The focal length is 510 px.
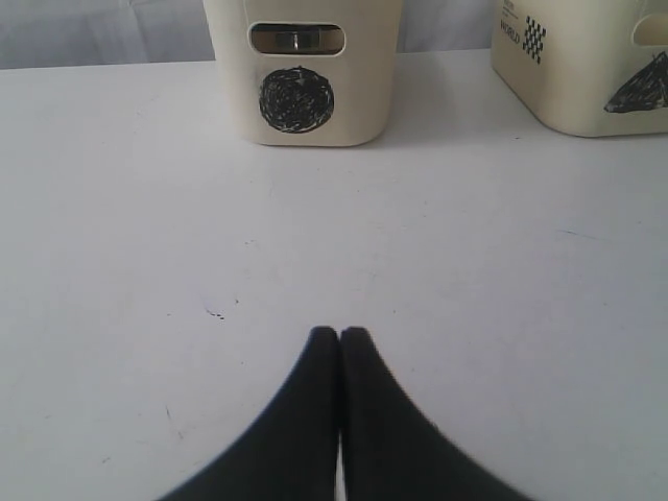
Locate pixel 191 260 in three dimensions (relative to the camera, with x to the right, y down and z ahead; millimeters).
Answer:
(-101, 24, 370)

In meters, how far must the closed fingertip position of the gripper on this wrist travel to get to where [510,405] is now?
0.192

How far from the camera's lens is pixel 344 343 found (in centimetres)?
10.9

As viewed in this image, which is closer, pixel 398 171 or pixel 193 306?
pixel 193 306

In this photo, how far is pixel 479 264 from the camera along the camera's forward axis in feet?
1.198

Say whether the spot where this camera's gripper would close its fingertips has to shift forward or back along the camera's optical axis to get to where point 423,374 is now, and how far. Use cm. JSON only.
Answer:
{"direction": "forward", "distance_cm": 17.2}

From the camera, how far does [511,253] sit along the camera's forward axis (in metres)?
0.375

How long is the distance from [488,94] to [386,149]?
17.5 cm

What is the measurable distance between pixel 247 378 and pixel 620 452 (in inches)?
7.63

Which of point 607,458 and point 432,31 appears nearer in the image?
point 607,458

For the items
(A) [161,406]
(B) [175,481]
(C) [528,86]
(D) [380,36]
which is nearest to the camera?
(B) [175,481]

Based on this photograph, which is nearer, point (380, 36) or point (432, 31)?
point (380, 36)

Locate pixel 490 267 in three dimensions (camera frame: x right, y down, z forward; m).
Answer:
(0.111, 0.028, 0.362)

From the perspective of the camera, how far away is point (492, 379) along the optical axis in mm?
289

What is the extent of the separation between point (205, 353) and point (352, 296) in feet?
0.326

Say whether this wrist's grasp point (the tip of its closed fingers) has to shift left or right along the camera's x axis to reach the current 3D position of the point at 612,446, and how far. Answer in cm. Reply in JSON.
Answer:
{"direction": "right", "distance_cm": 13.7}

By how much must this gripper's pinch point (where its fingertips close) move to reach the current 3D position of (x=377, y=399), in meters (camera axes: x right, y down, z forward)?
(0.006, -0.004, -0.035)

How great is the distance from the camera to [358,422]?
0.079 m

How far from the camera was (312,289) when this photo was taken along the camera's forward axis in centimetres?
34.5

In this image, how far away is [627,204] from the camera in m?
0.422

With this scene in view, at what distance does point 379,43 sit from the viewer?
43.0 centimetres

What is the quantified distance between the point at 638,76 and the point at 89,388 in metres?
0.493

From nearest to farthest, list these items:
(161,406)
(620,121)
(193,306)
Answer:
1. (161,406)
2. (193,306)
3. (620,121)

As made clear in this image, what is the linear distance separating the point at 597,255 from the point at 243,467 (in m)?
0.368

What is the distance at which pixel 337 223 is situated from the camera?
0.403m

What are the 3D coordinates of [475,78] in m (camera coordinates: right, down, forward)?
(0.173, -0.180, 0.625)

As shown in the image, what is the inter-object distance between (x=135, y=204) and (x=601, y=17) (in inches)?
16.31
